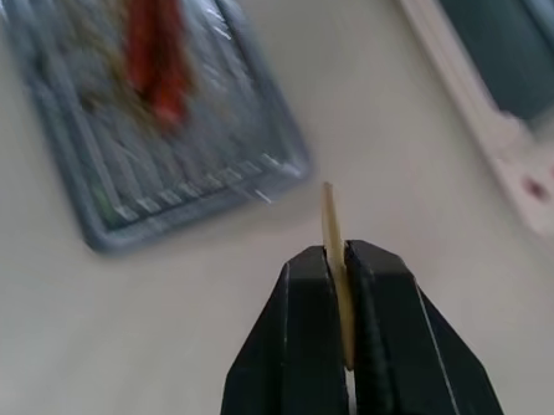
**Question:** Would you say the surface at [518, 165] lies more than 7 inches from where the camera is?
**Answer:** yes

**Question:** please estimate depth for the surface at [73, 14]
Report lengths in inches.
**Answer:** 12.8

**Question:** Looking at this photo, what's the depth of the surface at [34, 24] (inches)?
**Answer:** 12.3

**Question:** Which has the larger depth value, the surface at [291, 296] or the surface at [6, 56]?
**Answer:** surface at [6, 56]

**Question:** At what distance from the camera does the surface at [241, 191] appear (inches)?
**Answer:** 12.2

